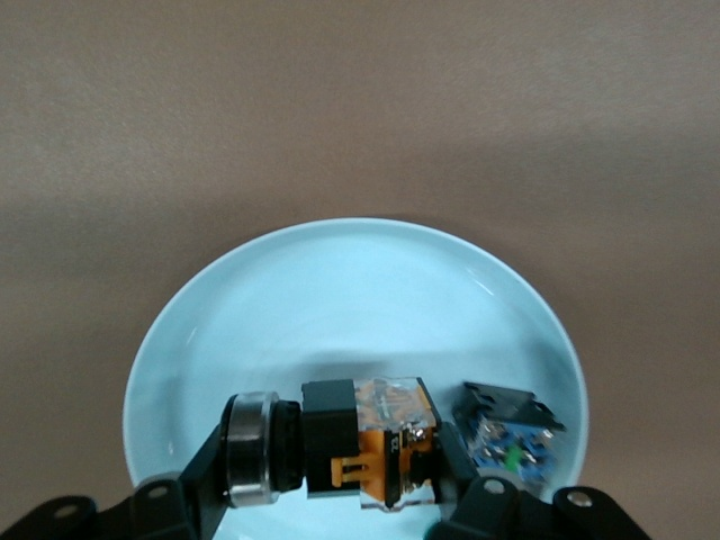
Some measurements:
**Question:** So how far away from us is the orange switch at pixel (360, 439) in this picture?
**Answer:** Approximately 131 mm.

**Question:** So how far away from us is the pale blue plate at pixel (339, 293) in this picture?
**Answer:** Approximately 175 mm.

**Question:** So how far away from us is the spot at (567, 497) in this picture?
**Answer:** Approximately 101 mm.

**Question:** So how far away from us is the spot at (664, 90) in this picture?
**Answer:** Approximately 163 mm.

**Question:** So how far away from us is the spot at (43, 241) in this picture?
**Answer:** Approximately 170 mm.

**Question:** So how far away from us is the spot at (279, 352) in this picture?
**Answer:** Approximately 181 mm.

